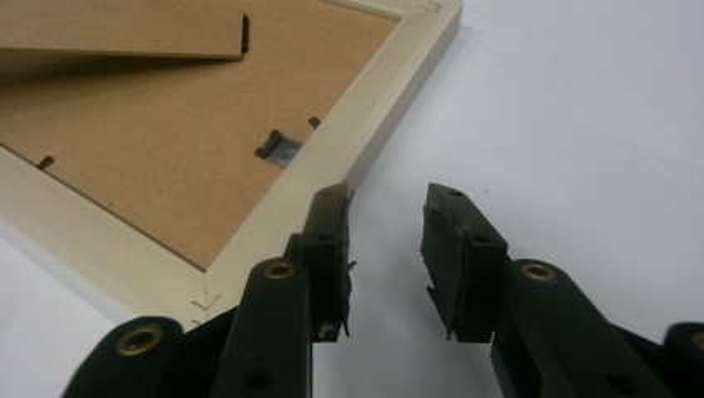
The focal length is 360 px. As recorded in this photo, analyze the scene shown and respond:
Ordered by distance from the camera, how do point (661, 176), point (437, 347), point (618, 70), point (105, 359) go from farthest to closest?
point (618, 70) > point (661, 176) > point (437, 347) > point (105, 359)

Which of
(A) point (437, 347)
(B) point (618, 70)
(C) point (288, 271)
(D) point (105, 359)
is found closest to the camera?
(D) point (105, 359)

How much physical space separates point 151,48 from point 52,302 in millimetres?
121

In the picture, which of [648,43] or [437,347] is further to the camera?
[648,43]

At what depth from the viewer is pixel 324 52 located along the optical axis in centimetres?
18.9

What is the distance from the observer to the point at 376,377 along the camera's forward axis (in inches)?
4.71

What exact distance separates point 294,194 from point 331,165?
1.8cm

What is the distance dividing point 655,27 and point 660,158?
9.3 centimetres

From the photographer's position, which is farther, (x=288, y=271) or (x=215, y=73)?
(x=215, y=73)

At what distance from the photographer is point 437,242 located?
0.298ft

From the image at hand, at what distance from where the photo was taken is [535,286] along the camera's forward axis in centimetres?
6.5

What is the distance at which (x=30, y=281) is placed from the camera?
14.6 centimetres

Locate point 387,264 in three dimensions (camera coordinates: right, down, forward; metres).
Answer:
(0.014, 0.026, 0.139)

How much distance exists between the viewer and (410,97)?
175mm

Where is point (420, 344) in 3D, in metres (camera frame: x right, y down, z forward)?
(0.024, 0.050, 0.124)

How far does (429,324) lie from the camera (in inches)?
5.00

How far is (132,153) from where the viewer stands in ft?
0.518

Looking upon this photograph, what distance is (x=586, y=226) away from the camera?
14.1 cm

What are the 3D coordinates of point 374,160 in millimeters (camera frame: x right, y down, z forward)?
(10, -17, 162)

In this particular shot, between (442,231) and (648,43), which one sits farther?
(648,43)

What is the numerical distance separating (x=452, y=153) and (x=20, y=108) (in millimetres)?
214

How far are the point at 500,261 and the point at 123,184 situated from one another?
0.466 feet

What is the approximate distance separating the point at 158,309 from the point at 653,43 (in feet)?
0.842
